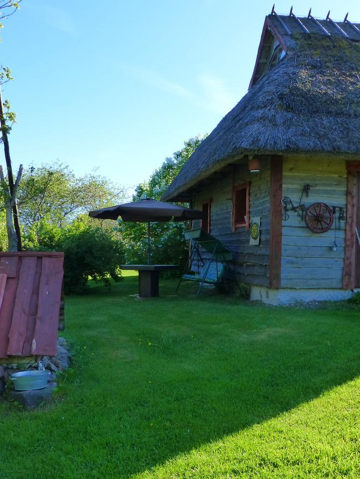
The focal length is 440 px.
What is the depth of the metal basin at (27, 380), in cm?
335.5
